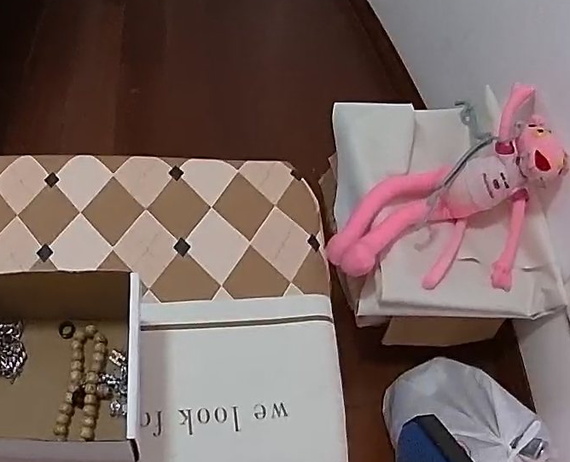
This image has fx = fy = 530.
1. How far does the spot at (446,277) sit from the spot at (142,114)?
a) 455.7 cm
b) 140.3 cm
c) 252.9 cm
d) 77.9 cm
d)
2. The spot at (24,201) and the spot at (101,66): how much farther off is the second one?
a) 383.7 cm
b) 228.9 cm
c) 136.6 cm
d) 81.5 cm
d)
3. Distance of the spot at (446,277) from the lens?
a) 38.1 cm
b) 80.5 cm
b)
